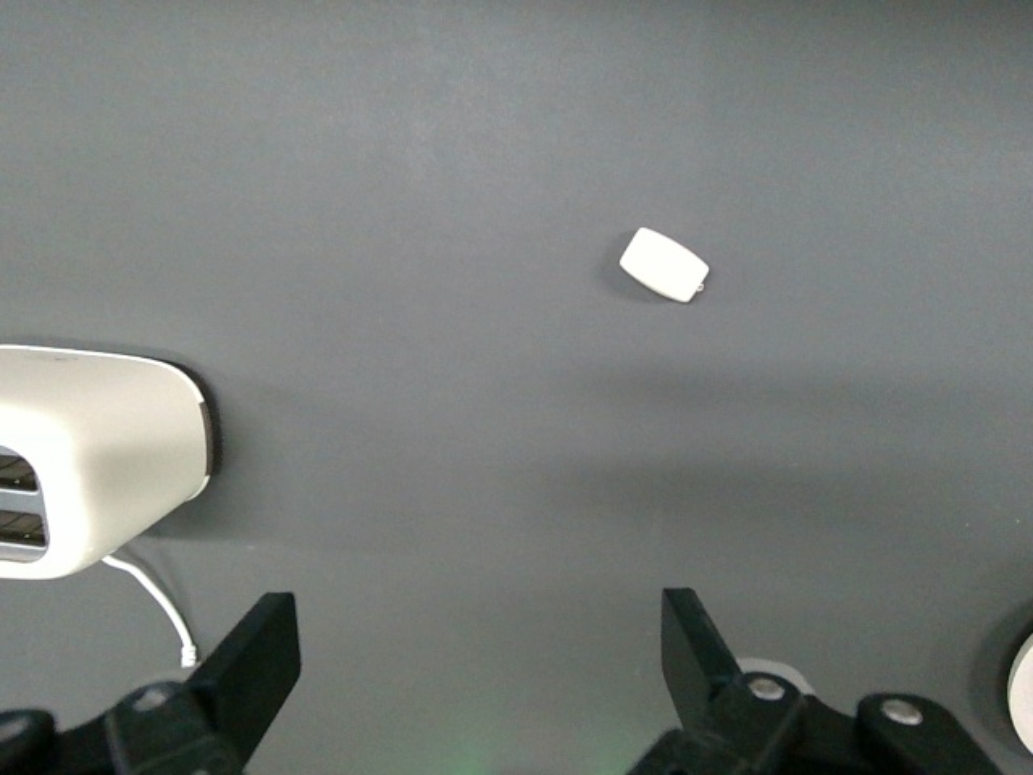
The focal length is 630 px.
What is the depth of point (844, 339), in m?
0.50
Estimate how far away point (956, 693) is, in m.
0.57
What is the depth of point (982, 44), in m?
0.43
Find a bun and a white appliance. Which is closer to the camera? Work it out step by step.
Bun: at (664, 263), depth ~ 47.3 cm
White appliance: at (99, 462), depth ~ 42.6 cm
Compare the depths: 42.6 < 47.3
Answer: white appliance
